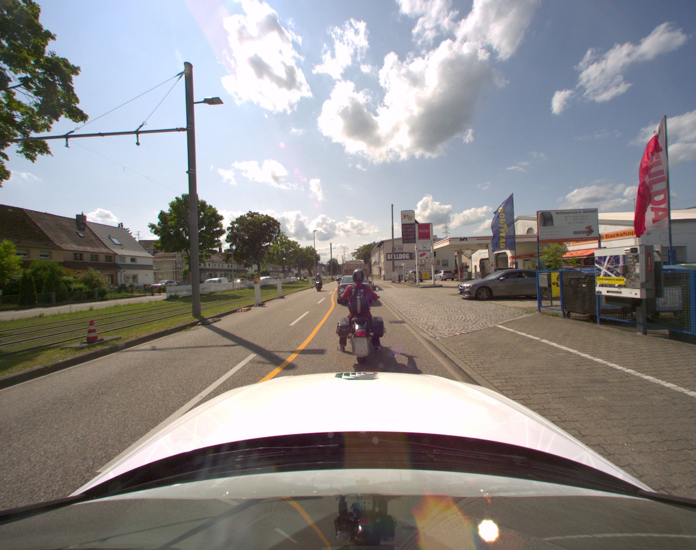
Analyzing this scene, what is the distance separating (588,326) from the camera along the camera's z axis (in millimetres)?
5960

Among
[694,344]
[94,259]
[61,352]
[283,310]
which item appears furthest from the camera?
[94,259]

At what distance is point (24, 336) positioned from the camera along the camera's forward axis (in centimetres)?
829

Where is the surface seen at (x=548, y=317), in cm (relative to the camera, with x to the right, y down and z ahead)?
(555, 122, 738)

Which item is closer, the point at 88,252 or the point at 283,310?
the point at 283,310

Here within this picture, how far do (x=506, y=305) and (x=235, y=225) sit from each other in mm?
41286

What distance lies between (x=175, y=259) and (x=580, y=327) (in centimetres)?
5483

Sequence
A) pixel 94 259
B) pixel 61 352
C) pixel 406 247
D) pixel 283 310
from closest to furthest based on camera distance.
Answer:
pixel 61 352
pixel 283 310
pixel 94 259
pixel 406 247

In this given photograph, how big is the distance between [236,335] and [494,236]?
1627 cm

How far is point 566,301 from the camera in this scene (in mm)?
7302

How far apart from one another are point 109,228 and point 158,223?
2641cm

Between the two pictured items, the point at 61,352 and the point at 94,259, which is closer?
the point at 61,352

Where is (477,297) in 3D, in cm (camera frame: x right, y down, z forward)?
(588, 110, 1226)

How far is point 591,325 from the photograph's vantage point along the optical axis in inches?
240

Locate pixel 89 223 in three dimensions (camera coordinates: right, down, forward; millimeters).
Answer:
(-37826, -7158, 37434)

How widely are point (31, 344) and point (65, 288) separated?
20382 mm

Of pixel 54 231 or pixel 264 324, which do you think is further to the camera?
pixel 54 231

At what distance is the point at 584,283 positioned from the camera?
688 cm

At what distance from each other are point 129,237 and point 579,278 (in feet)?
183

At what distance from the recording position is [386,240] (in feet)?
162

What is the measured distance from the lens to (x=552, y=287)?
8107mm

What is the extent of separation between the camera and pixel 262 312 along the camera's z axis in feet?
37.7

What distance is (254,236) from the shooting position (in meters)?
38.7
